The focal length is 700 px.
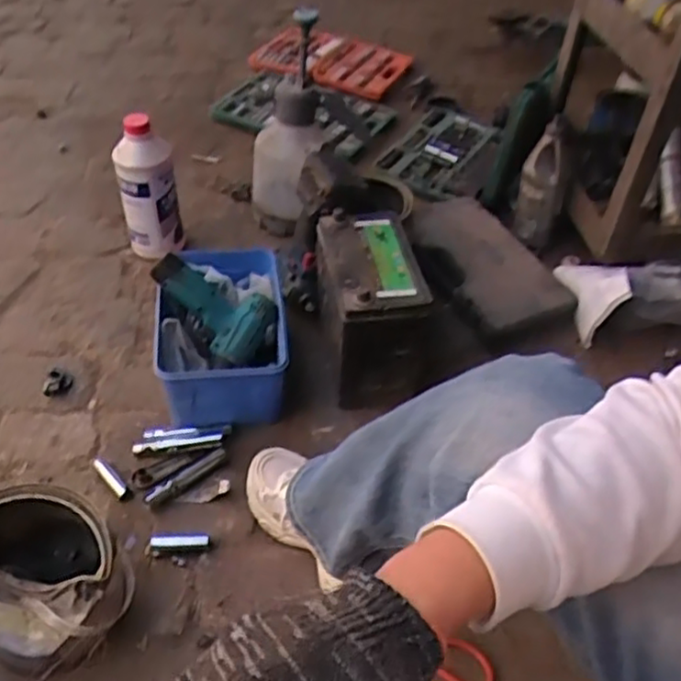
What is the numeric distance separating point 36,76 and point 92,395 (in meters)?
0.70

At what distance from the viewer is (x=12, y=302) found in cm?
107.5

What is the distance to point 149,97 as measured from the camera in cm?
133.5

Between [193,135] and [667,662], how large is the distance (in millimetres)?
1109

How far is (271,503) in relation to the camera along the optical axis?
86.5 cm

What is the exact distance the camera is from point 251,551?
0.86 meters

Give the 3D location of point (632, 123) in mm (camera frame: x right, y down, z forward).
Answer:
(651, -483, 1549)

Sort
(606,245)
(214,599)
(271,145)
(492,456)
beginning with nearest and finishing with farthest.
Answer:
(492,456)
(214,599)
(271,145)
(606,245)

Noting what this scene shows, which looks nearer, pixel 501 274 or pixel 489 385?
pixel 489 385

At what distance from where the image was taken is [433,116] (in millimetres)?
1575

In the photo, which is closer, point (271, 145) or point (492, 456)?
point (492, 456)

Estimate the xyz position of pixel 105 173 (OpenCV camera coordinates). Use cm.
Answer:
(-41.5, -29.4, 122.8)

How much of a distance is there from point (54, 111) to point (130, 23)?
0.28 m

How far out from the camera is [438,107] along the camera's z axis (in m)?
1.61

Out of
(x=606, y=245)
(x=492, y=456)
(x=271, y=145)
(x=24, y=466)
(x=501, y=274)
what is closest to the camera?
(x=492, y=456)

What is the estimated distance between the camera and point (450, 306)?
1.18 m

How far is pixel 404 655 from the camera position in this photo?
301mm

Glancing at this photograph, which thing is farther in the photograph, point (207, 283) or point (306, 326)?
point (306, 326)

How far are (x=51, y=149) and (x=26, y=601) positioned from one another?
83.4 centimetres

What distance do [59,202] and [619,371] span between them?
104.8 centimetres

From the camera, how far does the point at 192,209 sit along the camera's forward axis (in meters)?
1.23

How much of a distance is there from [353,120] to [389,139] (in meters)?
0.37

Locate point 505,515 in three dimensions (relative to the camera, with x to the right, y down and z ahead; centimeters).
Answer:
(8.2, 8.7, 34.7)
